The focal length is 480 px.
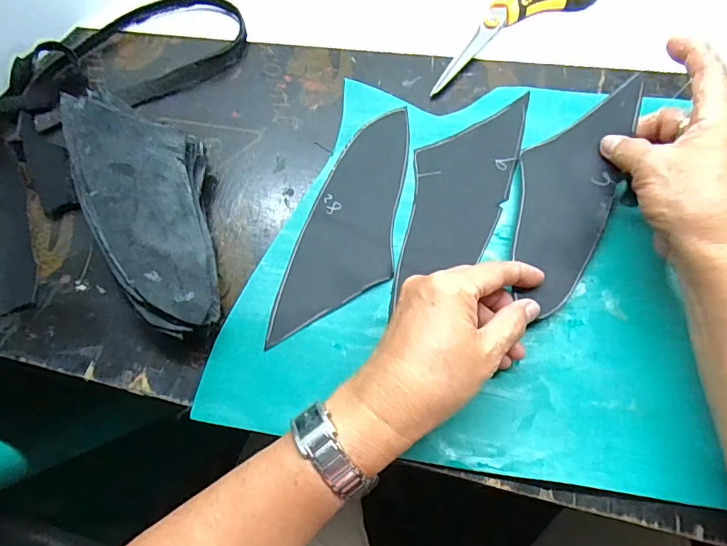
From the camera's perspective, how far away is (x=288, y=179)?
0.371m

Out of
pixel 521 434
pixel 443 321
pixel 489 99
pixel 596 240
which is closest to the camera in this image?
pixel 443 321

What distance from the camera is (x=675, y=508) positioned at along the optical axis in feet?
0.951

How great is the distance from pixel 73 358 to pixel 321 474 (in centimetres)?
20.1

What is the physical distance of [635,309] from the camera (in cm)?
32.8

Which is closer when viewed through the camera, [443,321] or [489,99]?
[443,321]

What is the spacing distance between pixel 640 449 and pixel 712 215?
147 millimetres

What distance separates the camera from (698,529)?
0.944 ft

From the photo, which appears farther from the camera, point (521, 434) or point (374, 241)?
point (374, 241)

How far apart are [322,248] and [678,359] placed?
0.817ft

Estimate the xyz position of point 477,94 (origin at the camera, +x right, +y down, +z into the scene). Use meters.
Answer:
(0.092, -0.145, 0.392)

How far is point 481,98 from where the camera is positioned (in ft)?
1.279

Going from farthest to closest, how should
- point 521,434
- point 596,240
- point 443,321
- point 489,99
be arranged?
point 489,99 > point 596,240 > point 521,434 > point 443,321

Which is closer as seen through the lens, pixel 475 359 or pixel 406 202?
pixel 475 359

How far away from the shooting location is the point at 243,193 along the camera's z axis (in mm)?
368

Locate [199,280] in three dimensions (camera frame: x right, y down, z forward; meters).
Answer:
(-0.106, 0.005, 0.312)

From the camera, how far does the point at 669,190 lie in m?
0.280

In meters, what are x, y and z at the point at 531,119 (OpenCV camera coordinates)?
(0.131, -0.120, 0.377)

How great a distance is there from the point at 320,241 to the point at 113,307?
0.154 m

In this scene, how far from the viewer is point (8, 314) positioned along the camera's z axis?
34.6 centimetres

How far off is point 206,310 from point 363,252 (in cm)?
11.5

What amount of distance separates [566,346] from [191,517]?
251 millimetres

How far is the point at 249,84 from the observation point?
1.311 feet
